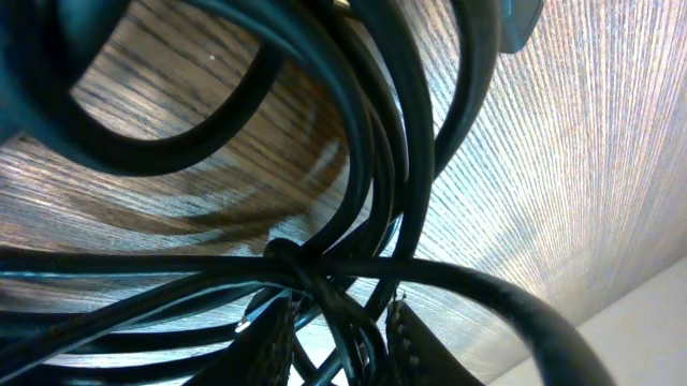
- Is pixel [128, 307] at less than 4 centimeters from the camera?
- no
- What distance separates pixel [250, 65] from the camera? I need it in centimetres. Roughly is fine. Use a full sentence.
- The depth of pixel [250, 65] is 8 centimeters.
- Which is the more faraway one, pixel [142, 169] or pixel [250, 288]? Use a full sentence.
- In terms of distance to the camera, between pixel [142, 169] and pixel [250, 288] the larger belongs to pixel [250, 288].
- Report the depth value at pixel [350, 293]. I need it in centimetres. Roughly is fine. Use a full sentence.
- Relative to the camera, pixel [350, 293] sits at a depth of 17 centimeters.
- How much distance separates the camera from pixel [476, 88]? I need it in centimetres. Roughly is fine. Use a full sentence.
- Pixel [476, 88] is at a depth of 9 centimeters.
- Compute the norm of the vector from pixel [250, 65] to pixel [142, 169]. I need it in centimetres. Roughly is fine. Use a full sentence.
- Going straight from pixel [250, 65] to pixel [142, 169] covers 3 centimeters.
